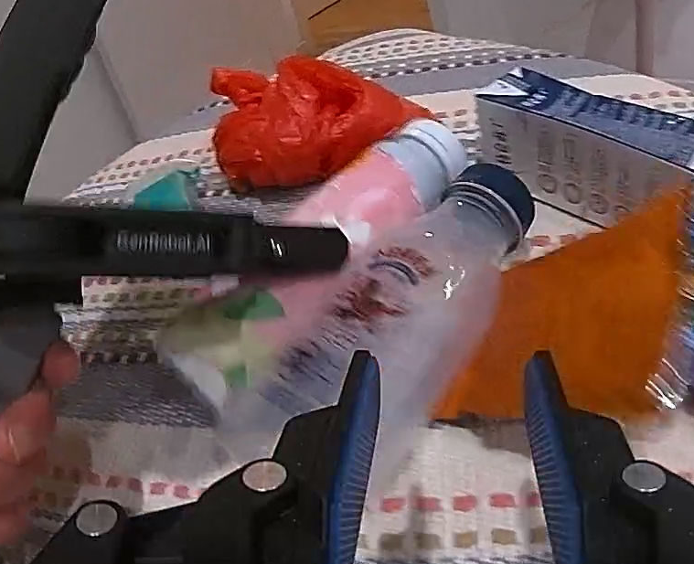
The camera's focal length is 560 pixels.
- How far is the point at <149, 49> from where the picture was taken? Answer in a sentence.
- The camera sees the point at <149, 49> at a depth of 1582 mm.
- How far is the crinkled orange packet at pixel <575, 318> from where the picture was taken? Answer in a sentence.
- The camera sees the crinkled orange packet at pixel <575, 318> at a depth of 163 mm.
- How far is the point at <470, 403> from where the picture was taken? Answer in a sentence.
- The camera sees the point at <470, 403> at a depth of 187 mm.
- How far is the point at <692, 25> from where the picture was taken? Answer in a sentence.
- The camera sees the point at <692, 25> at a depth of 1269 mm.
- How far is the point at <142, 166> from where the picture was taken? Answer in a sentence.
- The camera sees the point at <142, 166> at a depth of 403 mm.
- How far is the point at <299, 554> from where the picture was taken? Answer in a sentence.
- The camera sees the point at <299, 554> at a depth of 69 mm.
